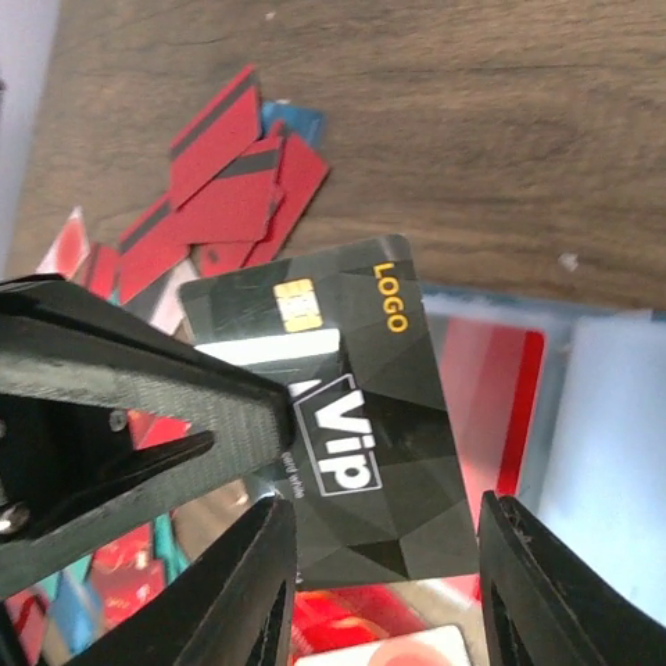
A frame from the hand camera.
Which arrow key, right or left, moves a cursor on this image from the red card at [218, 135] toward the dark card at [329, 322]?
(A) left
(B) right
(B)
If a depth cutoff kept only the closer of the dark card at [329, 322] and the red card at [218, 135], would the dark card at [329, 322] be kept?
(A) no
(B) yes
(B)
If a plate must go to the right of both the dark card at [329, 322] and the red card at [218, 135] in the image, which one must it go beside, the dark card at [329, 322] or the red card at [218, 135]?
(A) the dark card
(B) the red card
(A)
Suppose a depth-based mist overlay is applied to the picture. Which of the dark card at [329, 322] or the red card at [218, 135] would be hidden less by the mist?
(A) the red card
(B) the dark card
(B)
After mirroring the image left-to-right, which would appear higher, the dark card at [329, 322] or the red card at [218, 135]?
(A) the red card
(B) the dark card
(A)
